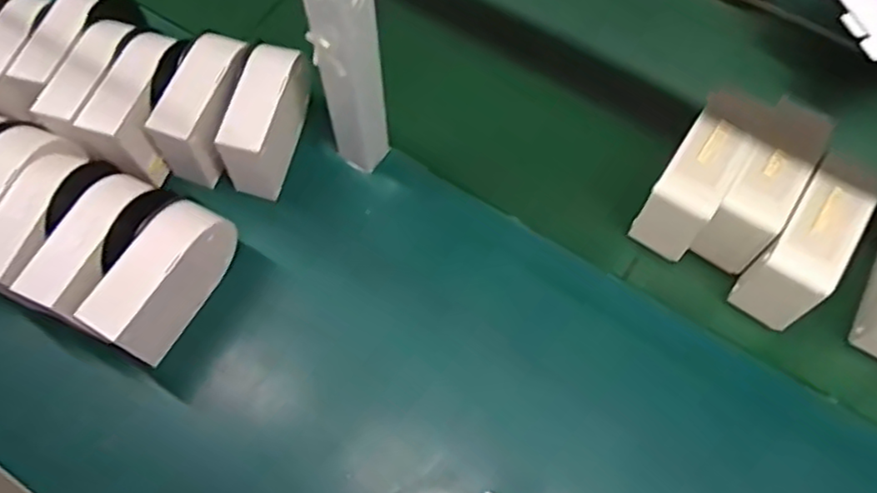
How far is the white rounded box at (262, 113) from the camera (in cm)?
64.2
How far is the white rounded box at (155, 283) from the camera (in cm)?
58.7
